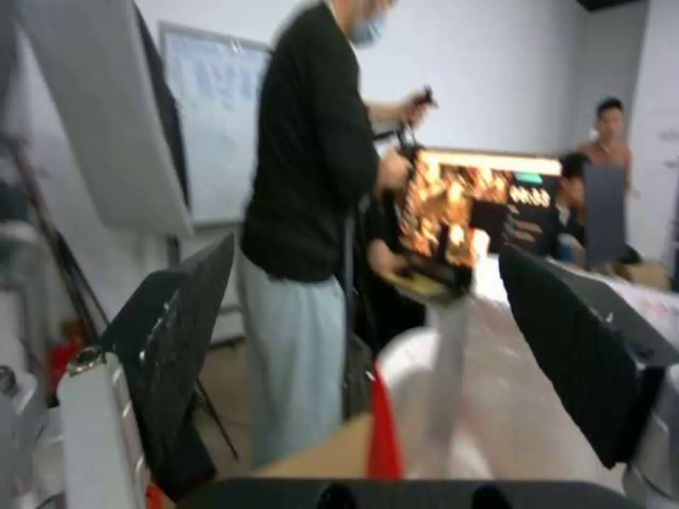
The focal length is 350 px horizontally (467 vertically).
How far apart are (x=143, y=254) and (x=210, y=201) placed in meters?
0.741

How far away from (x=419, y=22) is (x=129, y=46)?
9.015ft

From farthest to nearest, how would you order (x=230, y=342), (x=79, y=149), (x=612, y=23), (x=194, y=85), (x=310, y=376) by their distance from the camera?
(x=612, y=23)
(x=230, y=342)
(x=194, y=85)
(x=79, y=149)
(x=310, y=376)

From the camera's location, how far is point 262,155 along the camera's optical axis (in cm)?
100.9

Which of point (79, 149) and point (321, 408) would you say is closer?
point (321, 408)

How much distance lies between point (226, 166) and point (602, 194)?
2240 mm

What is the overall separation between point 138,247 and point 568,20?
5.184 m

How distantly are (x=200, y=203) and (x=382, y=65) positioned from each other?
1.777m

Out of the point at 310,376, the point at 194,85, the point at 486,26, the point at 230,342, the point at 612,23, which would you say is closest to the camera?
the point at 310,376

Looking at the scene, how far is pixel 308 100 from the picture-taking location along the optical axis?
936 mm

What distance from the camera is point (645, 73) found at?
403.4 cm

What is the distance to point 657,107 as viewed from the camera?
12.923 feet

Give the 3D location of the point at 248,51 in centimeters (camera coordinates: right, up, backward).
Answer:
(-63.3, 109.0, -241.5)

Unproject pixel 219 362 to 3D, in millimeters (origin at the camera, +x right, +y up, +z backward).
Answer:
(-913, -606, -2639)

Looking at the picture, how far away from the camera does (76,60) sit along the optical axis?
3.709ft

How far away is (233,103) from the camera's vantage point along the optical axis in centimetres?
241.8

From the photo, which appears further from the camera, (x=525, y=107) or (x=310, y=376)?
(x=525, y=107)

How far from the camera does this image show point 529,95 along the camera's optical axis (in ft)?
13.382

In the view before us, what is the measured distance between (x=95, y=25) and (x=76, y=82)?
0.722ft

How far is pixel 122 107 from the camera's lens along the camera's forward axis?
3.943 feet

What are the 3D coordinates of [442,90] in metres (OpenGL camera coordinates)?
(1.022, 1.233, -3.374)

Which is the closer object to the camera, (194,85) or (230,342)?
(194,85)

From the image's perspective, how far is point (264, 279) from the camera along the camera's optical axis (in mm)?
1054
